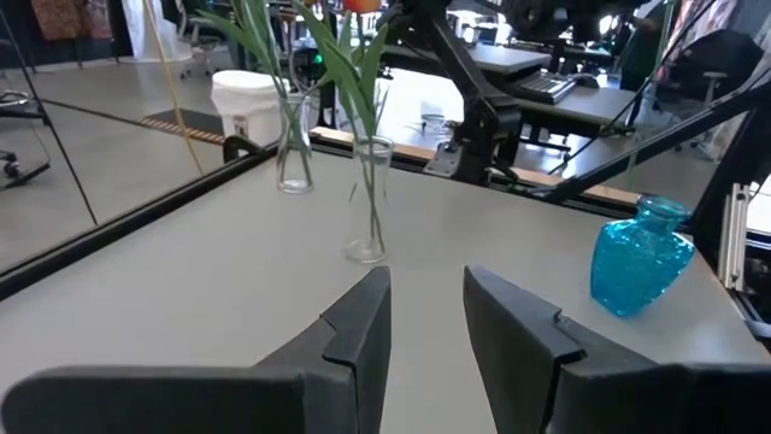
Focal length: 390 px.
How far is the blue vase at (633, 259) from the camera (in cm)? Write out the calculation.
Physical size ≈ 13.0 cm
Edges: (598, 302), (679, 205)
Apparent size = sqrt((679 - 598)^2 + (302 - 205)^2) = 126 px
Distance from the camera = focal length * physical size / apparent size = 390 * 13.0 / 126 = 40.2 cm
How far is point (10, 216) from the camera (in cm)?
190.7
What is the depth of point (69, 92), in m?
3.690
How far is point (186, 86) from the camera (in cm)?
426.3
